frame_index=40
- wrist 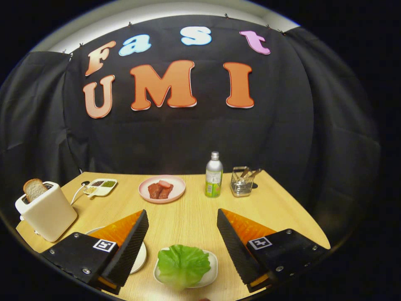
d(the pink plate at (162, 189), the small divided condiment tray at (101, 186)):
30.6 cm
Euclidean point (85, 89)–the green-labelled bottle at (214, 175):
108.2 cm
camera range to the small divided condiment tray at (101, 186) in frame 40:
49.7 cm
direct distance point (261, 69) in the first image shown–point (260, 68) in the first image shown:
1.4 cm
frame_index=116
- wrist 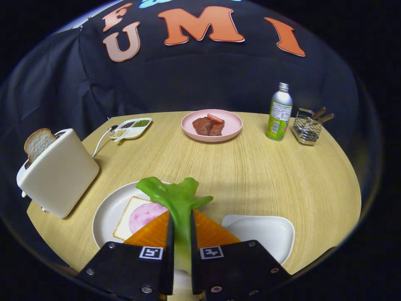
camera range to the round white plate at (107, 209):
19.6 cm
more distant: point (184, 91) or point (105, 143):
point (184, 91)
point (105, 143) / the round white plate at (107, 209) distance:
36.3 cm
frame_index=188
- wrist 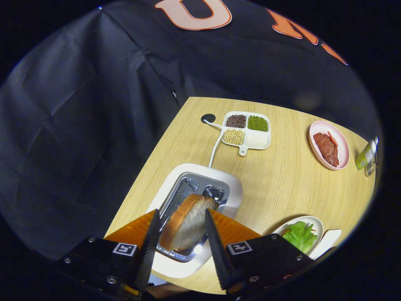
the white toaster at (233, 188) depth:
18.0 cm
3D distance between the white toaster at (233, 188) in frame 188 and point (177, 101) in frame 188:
83.2 cm
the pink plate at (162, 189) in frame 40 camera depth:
51.2 cm
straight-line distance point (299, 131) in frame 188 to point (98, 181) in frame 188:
102.0 cm
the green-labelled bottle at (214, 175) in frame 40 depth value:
45.7 cm
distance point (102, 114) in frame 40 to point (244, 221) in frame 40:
96.2 cm
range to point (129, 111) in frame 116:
83.0 cm
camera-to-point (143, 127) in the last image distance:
78.3 cm
